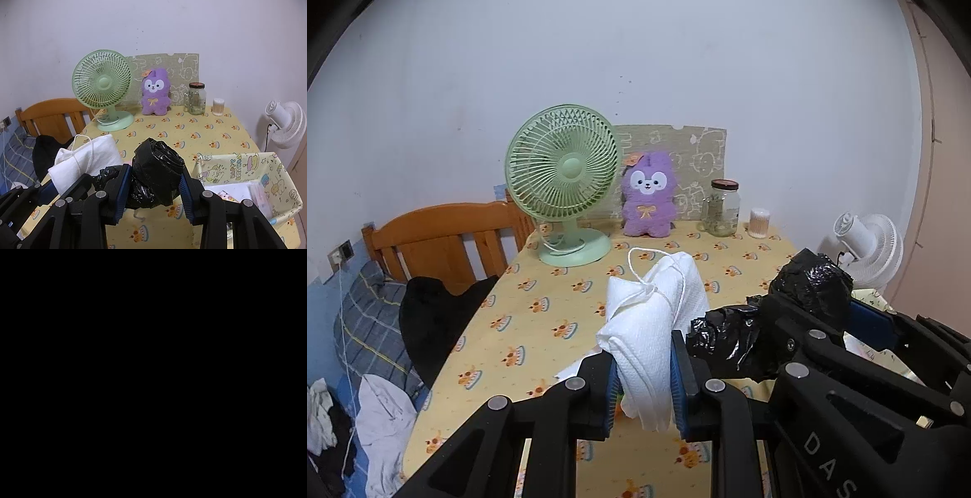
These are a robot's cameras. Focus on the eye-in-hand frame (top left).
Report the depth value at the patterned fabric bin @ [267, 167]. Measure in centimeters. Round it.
23 centimetres
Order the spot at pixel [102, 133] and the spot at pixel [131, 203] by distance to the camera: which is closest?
the spot at pixel [131, 203]
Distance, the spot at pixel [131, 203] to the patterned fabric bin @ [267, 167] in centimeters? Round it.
31 centimetres
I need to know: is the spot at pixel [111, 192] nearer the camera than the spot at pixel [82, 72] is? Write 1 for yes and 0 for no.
1
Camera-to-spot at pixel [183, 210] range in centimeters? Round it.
25 centimetres
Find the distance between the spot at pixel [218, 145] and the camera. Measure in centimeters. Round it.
42 centimetres
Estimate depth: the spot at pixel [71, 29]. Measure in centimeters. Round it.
55 centimetres
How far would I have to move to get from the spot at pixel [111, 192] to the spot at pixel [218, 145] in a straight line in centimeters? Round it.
42 centimetres
